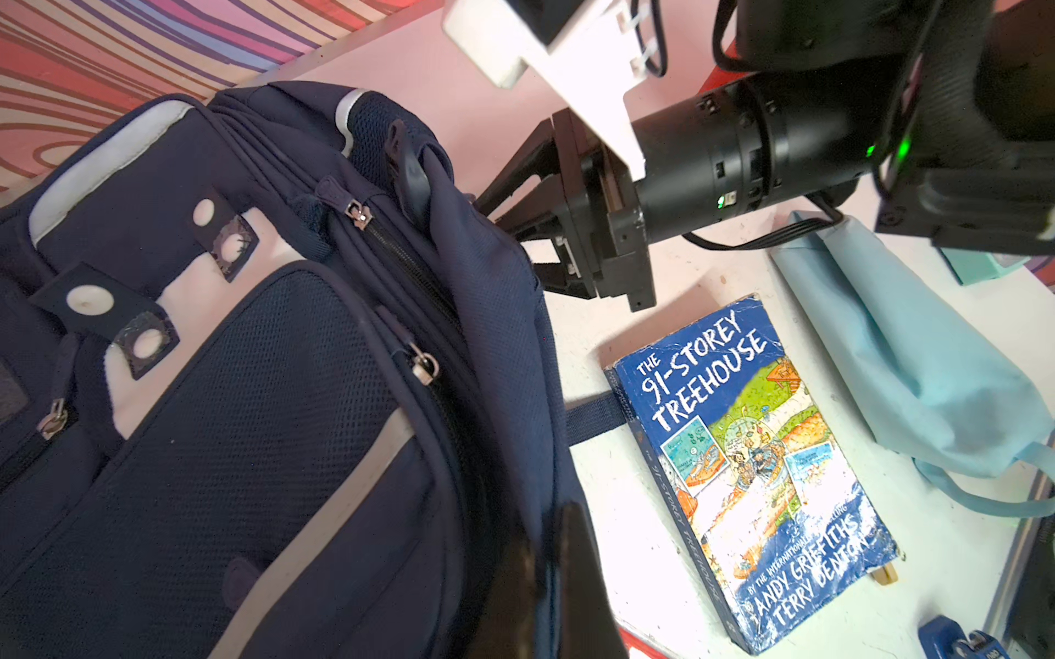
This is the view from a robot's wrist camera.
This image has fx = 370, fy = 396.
### Which is more close to camera, the blue paperback book or the bag at (195, 520)?
Comparing the blue paperback book with the bag at (195, 520), the nearer to the camera is the bag.

### What is the distance between the bag at (195, 520) and the blue paperback book at (786, 534), measured point to point (centimetres)?
The blue paperback book at (786, 534) lies at a distance from the bag at (195, 520) of about 33.2 cm.

### Let's figure out how wide the blue paperback book is. Measure in centimetres.
The width of the blue paperback book is 13.3 cm.

